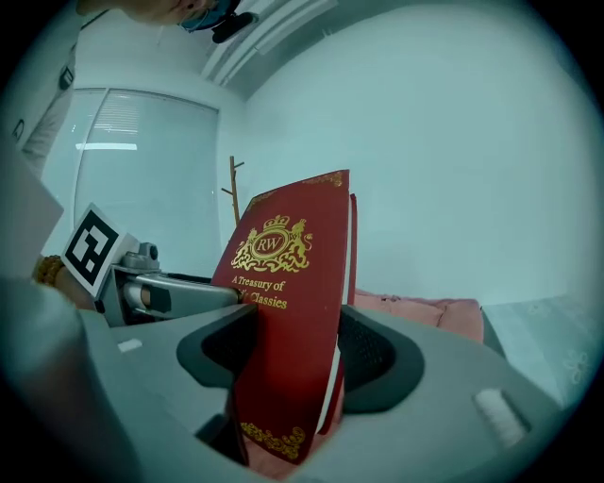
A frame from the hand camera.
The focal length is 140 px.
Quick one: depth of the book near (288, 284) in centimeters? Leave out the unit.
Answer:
10.2
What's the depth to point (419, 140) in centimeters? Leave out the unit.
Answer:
48.7
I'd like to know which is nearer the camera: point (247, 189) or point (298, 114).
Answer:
point (298, 114)
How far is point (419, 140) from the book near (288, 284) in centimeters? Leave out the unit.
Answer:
86.6
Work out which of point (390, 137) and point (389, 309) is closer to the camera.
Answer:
point (389, 309)
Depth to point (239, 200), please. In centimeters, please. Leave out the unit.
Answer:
152.1
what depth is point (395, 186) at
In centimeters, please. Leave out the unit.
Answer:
60.8
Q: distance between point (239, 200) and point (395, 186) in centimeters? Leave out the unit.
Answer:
149.4
